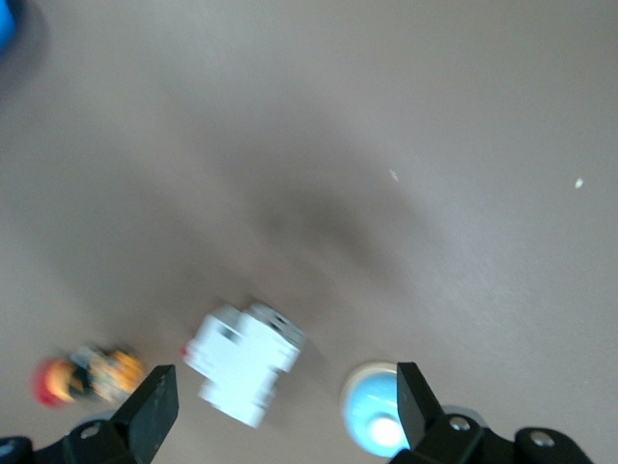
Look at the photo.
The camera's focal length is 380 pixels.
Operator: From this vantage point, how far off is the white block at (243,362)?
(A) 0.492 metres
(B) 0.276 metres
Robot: (B)
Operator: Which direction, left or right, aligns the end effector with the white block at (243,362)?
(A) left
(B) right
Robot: (A)
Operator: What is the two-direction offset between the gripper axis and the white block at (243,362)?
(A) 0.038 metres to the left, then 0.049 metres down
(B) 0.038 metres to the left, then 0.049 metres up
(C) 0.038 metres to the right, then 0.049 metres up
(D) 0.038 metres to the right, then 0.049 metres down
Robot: (A)
